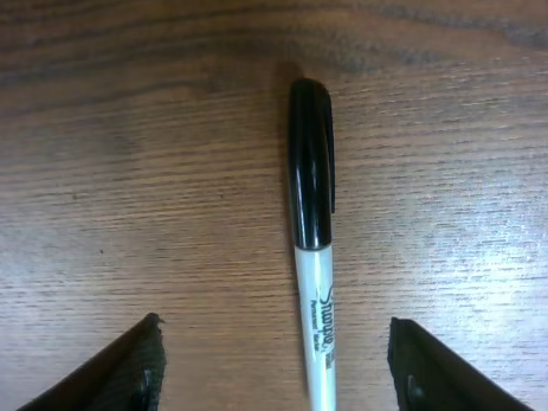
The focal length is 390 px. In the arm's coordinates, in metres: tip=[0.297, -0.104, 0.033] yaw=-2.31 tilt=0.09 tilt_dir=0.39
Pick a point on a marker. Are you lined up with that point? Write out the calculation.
Marker: at (309, 223)
Spot straight below the gripper: (290, 246)
Offset right in the image ~ 0.006 m
Offset up in the image ~ 0.018 m
Image right, in the arm's axes = (cos(yaw), sin(yaw)) = (cos(-2.31), sin(-2.31)) = (-0.674, -0.739)
Image up, in the arm's axes = (-sin(yaw), cos(yaw)) = (0.739, -0.674)
Move = offset right * image right + offset up * image up = 0.006 * (-0.674, -0.739) + 0.018 * (0.739, -0.674) = (0.009, -0.017) m
Target = tip + move = (0.297, -0.104) + (0.009, -0.017) = (0.306, -0.121) m
Distance to move = sqrt(0.009**2 + (-0.017)**2) = 0.019 m
Lined up (within 0.02 m)? 0.019 < 0.02, so yes
